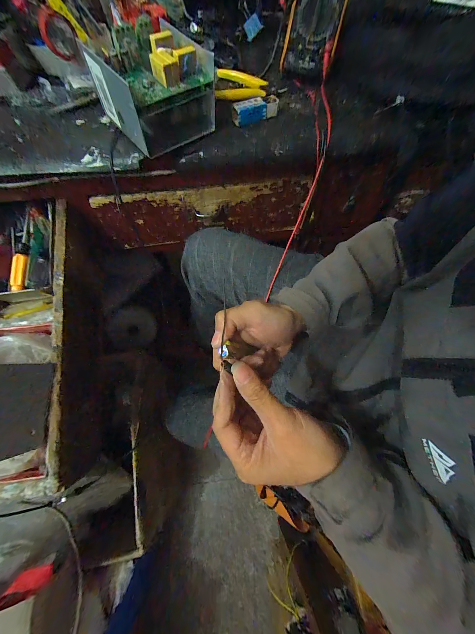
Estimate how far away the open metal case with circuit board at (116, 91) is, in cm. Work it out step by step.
Edges: (162, 19), (204, 135)
Real span ≈ 15.7 cm
Span in the image = sqrt((204 - 162)^2 + (135 - 19)^2) = 123 px
Focal length ≈ 230 px
Distance from the camera = focal length * real span / span in the image = 230 * 15.7 / 123 = 29.4 cm
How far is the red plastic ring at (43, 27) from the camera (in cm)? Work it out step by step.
Edges: (43, 4), (71, 61)
Real span ≈ 9.3 cm
Span in the image = sqrt((71 - 43)^2 + (61 - 4)^2) = 64 px
Distance from the camera = focal length * real span / span in the image = 230 * 9.3 / 64 = 33.4 cm
